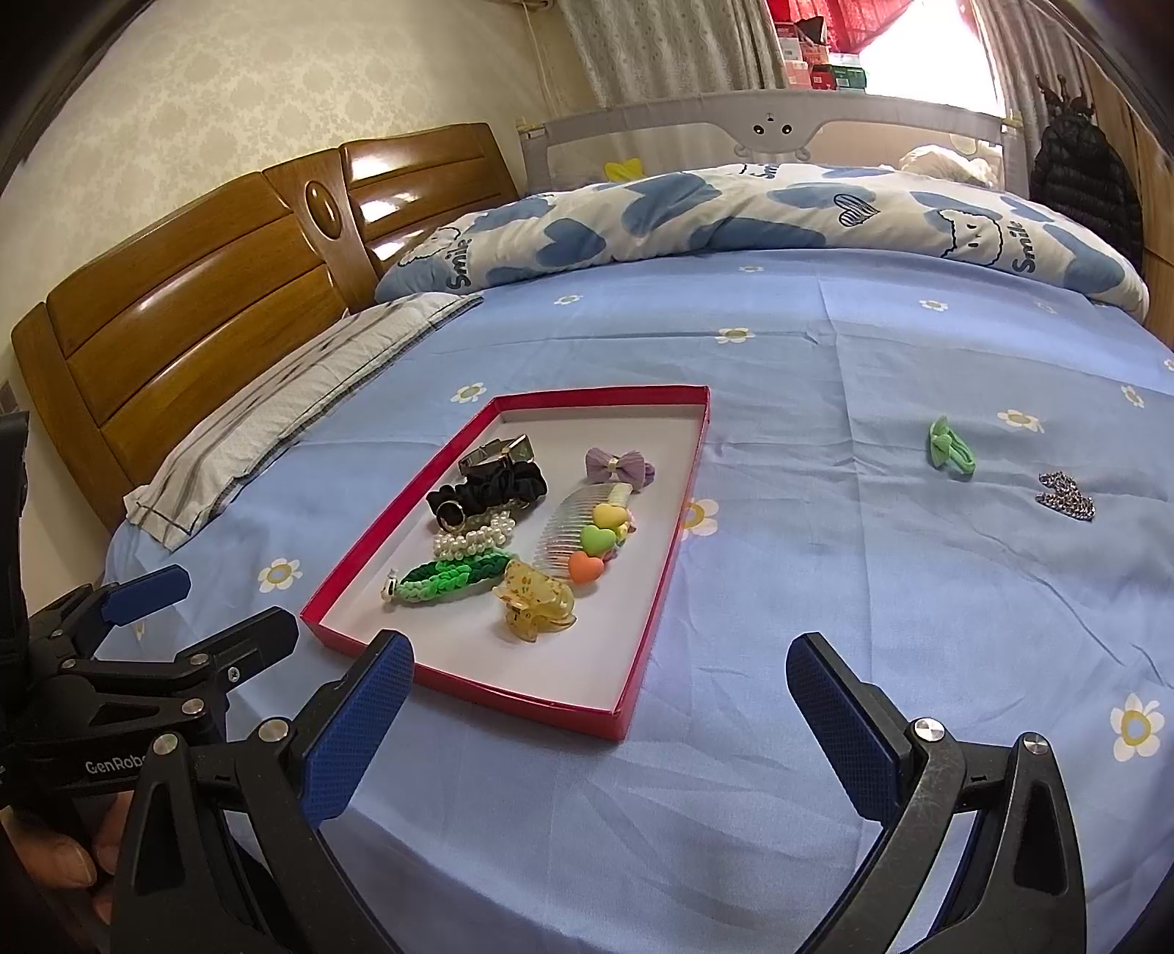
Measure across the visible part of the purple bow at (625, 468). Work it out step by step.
Actual size ≈ 5.0 cm
Edges: (585, 461), (654, 474)
Size in the image = √((654 − 585)² + (474 − 461)²) = 70 px
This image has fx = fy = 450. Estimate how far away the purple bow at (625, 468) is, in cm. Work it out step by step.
Distance from the camera = focal length × actual size / size in the image = 450 × 5.0 / 70 = 32.1 cm
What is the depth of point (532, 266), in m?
0.881
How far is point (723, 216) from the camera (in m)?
0.734
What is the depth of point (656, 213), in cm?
78.9
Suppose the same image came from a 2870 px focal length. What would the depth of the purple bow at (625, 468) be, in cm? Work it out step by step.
Distance from the camera = focal length × actual size / size in the image = 2870 × 5.0 / 70 = 205.0 cm
